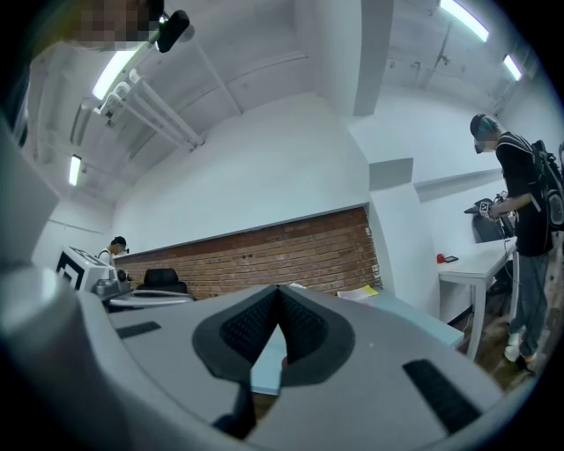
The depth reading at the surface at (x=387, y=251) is 76.0 centimeters.
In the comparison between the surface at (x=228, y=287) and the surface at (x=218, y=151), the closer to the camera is the surface at (x=228, y=287).
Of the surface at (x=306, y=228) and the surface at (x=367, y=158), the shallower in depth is the surface at (x=367, y=158).
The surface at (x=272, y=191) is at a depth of 113.2 centimeters.
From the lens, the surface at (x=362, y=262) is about 94.5 centimeters away.
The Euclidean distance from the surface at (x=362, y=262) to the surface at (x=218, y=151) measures 191.9 centimeters.
